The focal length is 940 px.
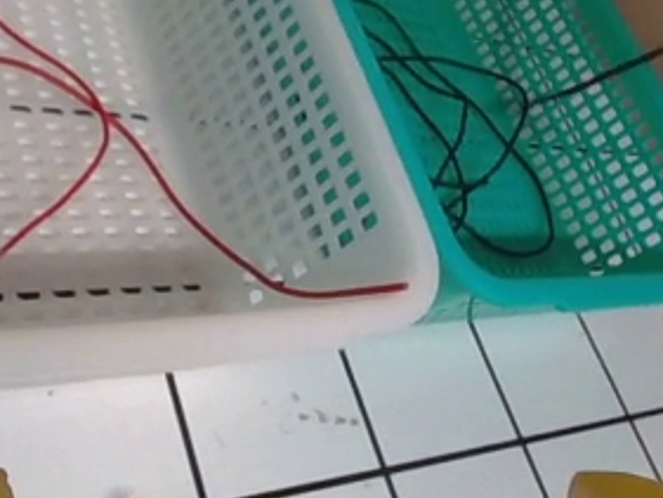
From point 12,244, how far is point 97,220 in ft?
0.195

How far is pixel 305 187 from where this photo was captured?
1.383 ft

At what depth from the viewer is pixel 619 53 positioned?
1.994 ft

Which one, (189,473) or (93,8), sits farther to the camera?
(93,8)

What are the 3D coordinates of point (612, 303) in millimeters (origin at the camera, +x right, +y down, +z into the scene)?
(130, 24, 445)

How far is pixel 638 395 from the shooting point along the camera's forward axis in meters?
0.598

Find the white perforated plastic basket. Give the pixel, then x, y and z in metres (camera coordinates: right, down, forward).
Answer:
[303,197], at (-0.013, -0.024, 0.422)

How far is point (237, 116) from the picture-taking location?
1.489 ft

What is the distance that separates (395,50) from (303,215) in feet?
0.821

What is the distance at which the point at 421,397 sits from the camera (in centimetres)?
48.9

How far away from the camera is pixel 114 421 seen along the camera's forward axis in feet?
1.260

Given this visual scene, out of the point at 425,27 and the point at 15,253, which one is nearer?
the point at 15,253

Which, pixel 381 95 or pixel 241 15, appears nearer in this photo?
pixel 381 95

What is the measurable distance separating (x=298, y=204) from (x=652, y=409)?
0.300 metres

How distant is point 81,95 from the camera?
17.19 inches

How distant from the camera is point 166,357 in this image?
291mm

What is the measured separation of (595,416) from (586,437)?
20mm

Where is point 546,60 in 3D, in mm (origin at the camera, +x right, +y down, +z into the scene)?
(147, -130, 641)
